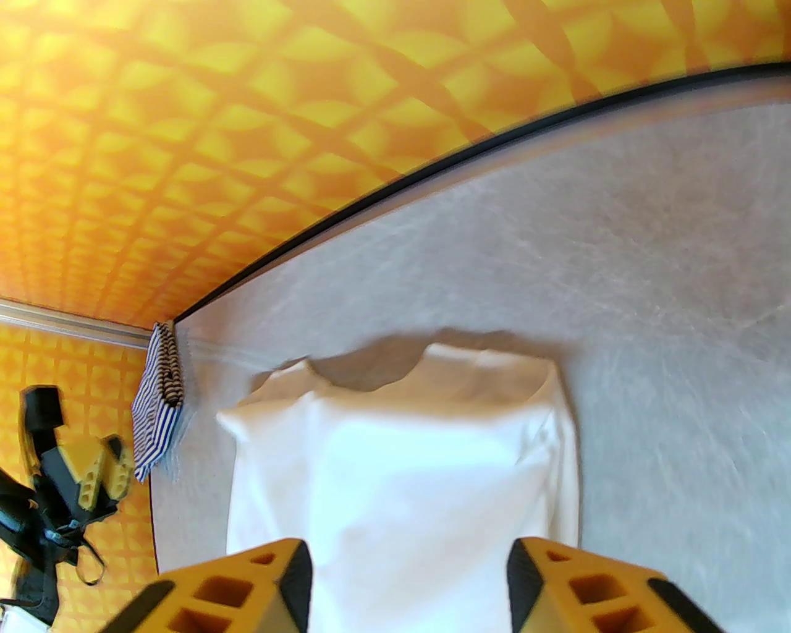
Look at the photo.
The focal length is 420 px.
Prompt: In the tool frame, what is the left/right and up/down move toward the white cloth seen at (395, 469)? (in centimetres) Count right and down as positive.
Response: (-0.3, 8.5)

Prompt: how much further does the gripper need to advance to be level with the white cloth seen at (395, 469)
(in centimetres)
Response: 10.9

